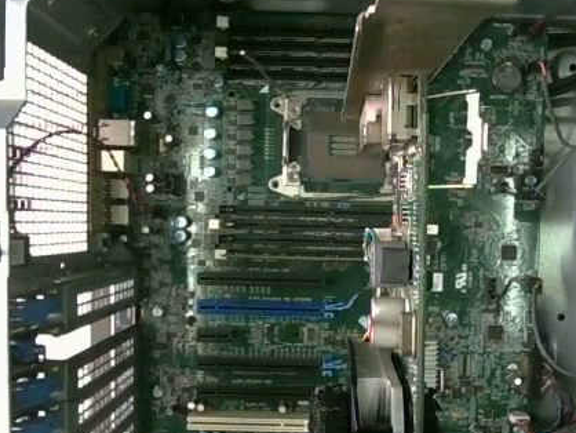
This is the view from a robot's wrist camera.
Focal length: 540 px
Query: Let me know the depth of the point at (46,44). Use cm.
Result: The point at (46,44) sits about 31 cm away.
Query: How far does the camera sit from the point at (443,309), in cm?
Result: Looks like 38 cm.
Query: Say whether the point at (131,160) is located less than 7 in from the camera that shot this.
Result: no
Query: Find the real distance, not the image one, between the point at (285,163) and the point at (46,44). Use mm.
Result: They're about 158 mm apart.
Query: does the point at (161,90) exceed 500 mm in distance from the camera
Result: no
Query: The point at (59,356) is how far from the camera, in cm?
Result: Around 29 cm.
